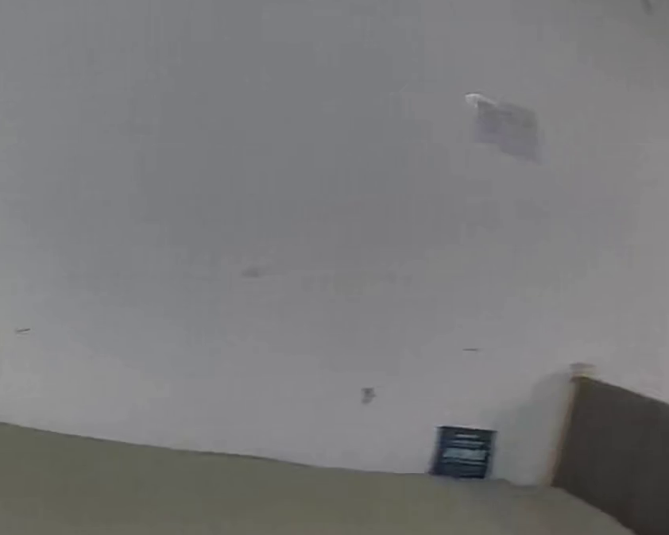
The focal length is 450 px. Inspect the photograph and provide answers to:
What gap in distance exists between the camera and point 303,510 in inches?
30.24

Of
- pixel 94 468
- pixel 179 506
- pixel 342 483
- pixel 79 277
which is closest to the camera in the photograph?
pixel 179 506

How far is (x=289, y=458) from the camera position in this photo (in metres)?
1.11

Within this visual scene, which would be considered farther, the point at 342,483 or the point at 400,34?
the point at 400,34

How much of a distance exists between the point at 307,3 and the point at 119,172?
735 millimetres

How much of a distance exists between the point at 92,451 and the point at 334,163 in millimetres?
949

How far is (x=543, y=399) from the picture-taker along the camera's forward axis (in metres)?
1.21

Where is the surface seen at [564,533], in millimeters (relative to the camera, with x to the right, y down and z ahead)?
(515, 495, 768)

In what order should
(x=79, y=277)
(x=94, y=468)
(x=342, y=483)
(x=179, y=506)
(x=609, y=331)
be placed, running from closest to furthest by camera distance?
(x=179, y=506)
(x=94, y=468)
(x=342, y=483)
(x=79, y=277)
(x=609, y=331)

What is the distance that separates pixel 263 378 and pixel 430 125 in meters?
0.83

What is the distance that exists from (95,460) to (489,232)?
116.1 cm

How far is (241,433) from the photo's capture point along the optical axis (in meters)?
1.10

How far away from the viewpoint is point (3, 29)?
1.12 m

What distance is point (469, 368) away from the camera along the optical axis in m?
1.19

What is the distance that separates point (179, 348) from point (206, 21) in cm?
94.7

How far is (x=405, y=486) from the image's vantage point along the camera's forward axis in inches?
38.17

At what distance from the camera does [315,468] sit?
1018mm

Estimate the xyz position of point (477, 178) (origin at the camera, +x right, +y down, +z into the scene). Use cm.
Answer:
(39.8, -25.8, 124.4)

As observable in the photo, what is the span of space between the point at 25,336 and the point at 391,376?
40.21 inches

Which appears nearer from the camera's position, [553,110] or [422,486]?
[422,486]

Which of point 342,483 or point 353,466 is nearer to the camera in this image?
point 342,483

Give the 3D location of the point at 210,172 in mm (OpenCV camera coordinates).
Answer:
(-309, -258, 1158)

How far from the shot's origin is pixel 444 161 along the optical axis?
48.66 inches
